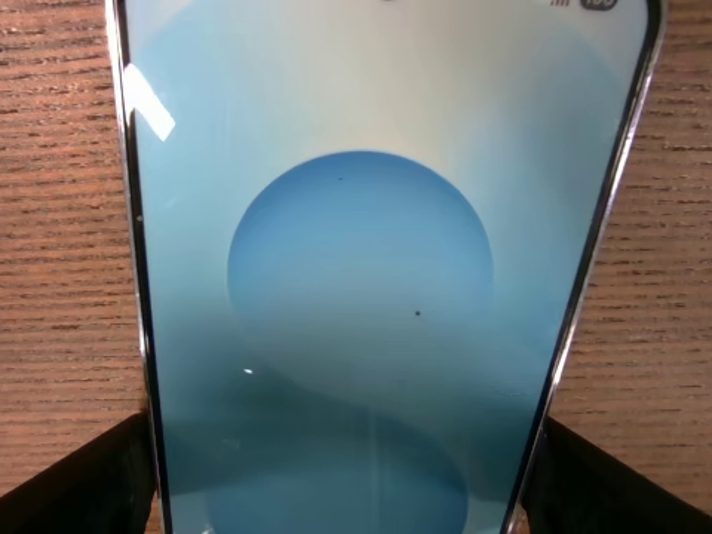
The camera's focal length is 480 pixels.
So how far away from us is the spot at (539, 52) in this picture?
6.8 cm.
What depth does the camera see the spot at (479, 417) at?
8.9 cm.
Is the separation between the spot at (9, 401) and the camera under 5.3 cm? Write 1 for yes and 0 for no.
0
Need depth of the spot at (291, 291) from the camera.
7.8 cm.
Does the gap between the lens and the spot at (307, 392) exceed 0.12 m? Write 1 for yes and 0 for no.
0
